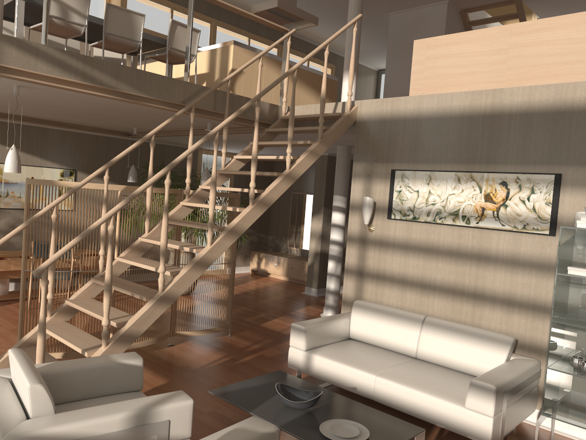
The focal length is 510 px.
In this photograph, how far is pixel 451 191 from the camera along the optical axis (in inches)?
179

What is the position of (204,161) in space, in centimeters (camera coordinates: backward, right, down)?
(-951, -166, -109)

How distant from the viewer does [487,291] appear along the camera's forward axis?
4332 millimetres

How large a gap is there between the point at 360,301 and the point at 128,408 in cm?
269

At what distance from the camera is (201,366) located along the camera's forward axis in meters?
4.77

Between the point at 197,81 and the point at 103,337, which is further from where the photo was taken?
the point at 197,81

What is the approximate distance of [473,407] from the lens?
3266mm

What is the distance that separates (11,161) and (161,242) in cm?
196

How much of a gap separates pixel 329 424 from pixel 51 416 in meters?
1.55

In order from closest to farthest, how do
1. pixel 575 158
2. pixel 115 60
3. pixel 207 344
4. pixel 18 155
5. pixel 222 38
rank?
pixel 575 158, pixel 18 155, pixel 207 344, pixel 115 60, pixel 222 38

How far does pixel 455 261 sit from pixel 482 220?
44cm

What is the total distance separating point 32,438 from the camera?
2.17 metres

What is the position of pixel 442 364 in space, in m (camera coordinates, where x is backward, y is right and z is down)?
(-4.06, 1.19, 1.15)

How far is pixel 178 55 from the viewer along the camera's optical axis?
5.78m

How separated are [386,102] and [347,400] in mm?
2916

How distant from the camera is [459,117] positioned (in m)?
4.53

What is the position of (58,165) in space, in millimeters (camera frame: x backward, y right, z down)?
(-7554, -3488, -805)

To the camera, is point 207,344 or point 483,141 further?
point 207,344

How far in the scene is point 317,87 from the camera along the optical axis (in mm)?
7931

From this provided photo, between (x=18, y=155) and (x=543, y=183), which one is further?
(x=18, y=155)

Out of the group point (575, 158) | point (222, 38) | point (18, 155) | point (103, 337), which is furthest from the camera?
point (222, 38)

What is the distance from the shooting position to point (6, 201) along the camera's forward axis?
278 inches

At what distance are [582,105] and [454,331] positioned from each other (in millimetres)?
1997
